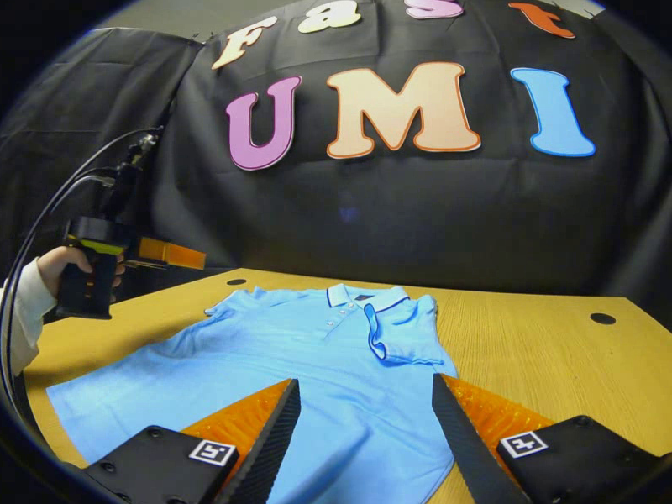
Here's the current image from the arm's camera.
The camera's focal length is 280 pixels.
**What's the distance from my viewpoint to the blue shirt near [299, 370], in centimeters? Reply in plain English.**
The camera is 28.1 cm from the blue shirt near [299, 370].

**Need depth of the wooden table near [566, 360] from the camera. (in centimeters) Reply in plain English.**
Roughly 21.9 cm.

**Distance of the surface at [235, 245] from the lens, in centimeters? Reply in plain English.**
I'd say 79.2 cm.

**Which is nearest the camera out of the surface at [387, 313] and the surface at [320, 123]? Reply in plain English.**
The surface at [387, 313] is closest.

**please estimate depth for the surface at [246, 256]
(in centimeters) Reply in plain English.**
Looks like 78.6 cm.

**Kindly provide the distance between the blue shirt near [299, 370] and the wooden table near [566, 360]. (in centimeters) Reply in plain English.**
Roughly 33.9 cm in a straight line.

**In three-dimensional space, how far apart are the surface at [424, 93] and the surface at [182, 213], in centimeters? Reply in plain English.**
Around 86.3 cm, point to point.

